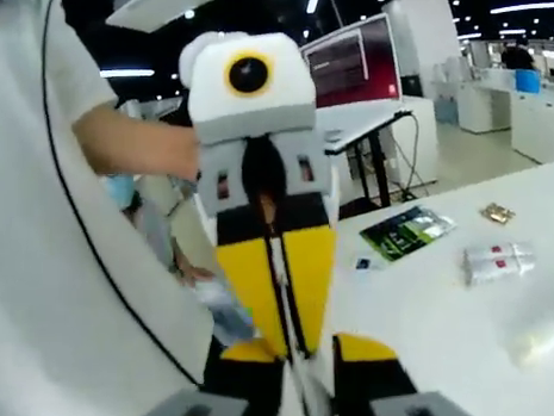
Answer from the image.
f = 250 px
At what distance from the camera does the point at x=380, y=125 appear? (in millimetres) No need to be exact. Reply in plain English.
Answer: Roughly 459 mm.
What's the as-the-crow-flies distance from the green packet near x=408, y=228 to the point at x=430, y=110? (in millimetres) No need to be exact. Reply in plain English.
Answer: That's roughly 1749 mm.
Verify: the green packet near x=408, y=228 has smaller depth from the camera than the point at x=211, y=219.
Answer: No
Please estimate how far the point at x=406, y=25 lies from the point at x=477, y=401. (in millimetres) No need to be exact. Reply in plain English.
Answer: Somewhere around 4986 mm.
